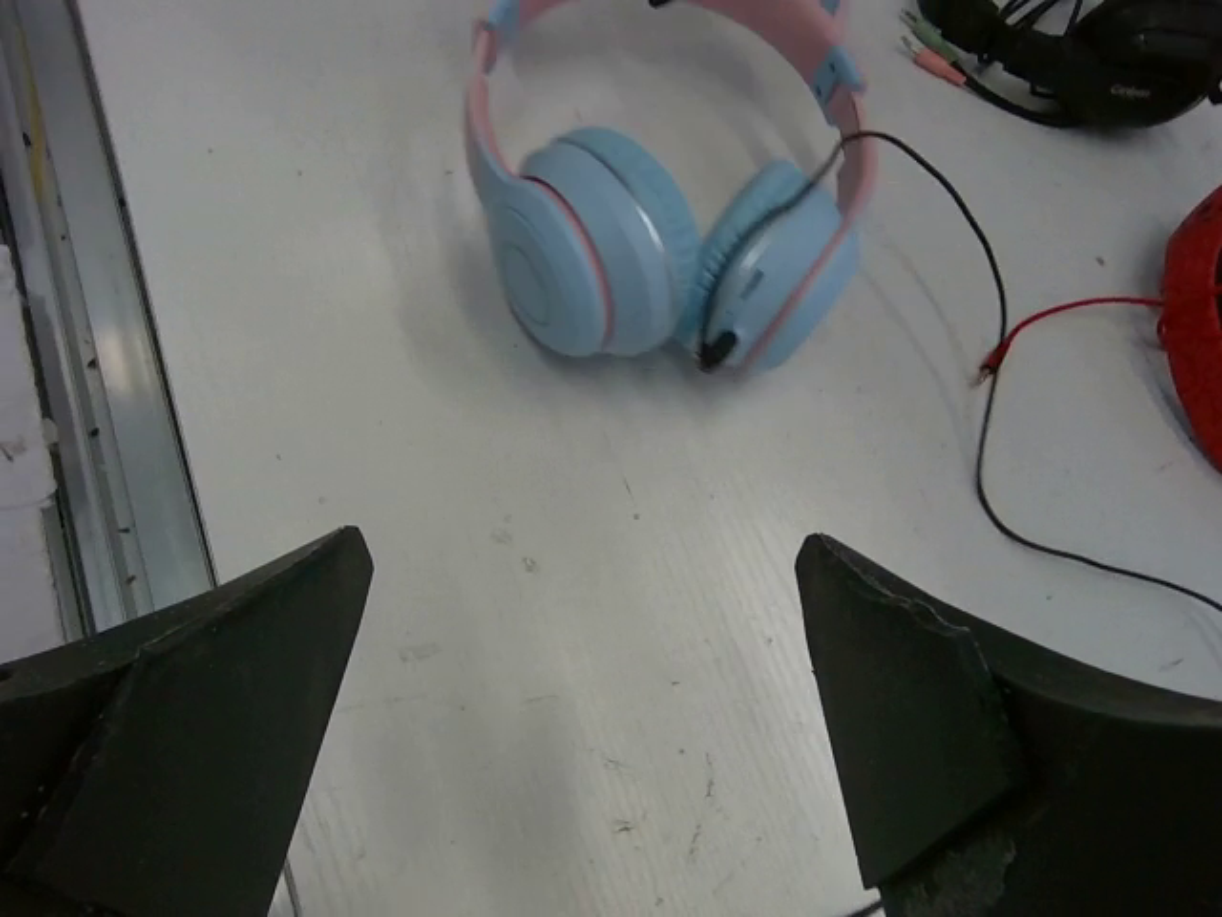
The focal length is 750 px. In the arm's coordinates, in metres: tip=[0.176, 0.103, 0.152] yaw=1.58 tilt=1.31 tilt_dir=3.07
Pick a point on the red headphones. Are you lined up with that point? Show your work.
Red headphones: at (1190, 325)
Where the gripper would land if lowered vertically: (490, 659)
Gap right in the picture: about 0.336 m
Gap up in the picture: about 0.174 m
Picture right, in the arm's axes = (cos(yaw), sin(yaw)) = (cos(1.58), sin(1.58)) = (-0.009, 1.000)
Picture up, in the arm's axes = (-sin(yaw), cos(yaw)) = (-1.000, -0.009)
Move = gap right * picture right + gap up * picture up = 0.336 * (-0.009, 1.000) + 0.174 * (-1.000, -0.009) = (-0.177, 0.334) m
New position = tip + move = (0.176, 0.103) + (-0.177, 0.334) = (-0.001, 0.437) m
Distance to move = sqrt((-0.177)^2 + 0.334^2) = 0.378 m
Lined up (within 0.02 m)? 0.378 >= 0.02, so no
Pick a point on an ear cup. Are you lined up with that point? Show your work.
Ear cup: at (778, 180)
Where the gripper would land if lowered vertically: (490, 659)
Gap right in the picture: about 0.083 m
Gap up in the picture: about 0.163 m
Picture right, in the arm's axes = (cos(yaw), sin(yaw)) = (cos(1.58), sin(1.58)) = (-0.009, 1.000)
Picture up, in the arm's axes = (-sin(yaw), cos(yaw)) = (-1.000, -0.009)
Move = gap right * picture right + gap up * picture up = 0.083 * (-0.009, 1.000) + 0.163 * (-1.000, -0.009) = (-0.164, 0.082) m
New position = tip + move = (0.176, 0.103) + (-0.164, 0.082) = (0.012, 0.185) m
Distance to move = sqrt((-0.164)^2 + 0.082^2) = 0.183 m
Lined up (within 0.02 m)? 0.183 >= 0.02, so no
